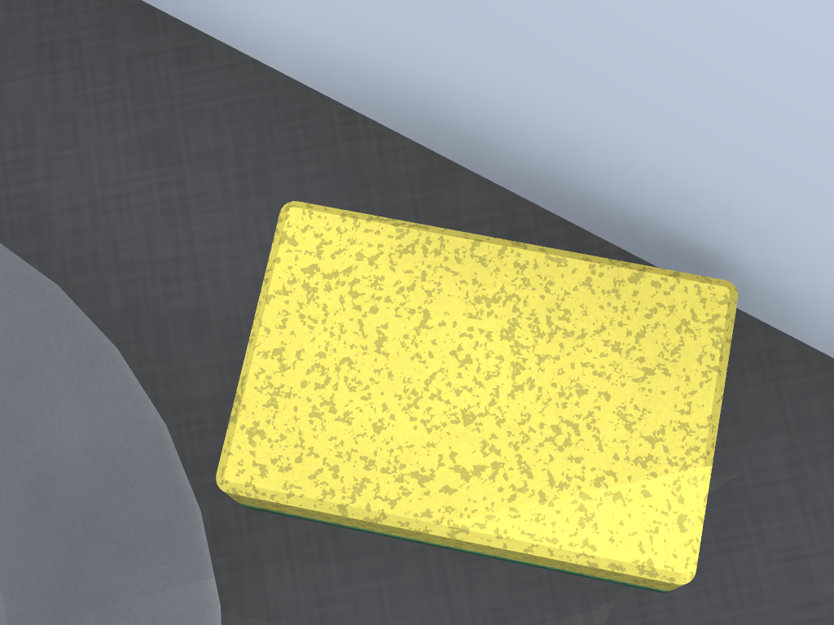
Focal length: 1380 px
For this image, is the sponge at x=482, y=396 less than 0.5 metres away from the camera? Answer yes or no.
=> yes
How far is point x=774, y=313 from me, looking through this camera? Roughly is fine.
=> The depth is 0.29 metres.
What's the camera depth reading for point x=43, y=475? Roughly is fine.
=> 0.29 metres, roughly.
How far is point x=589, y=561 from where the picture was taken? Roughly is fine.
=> I'd estimate 0.26 metres.
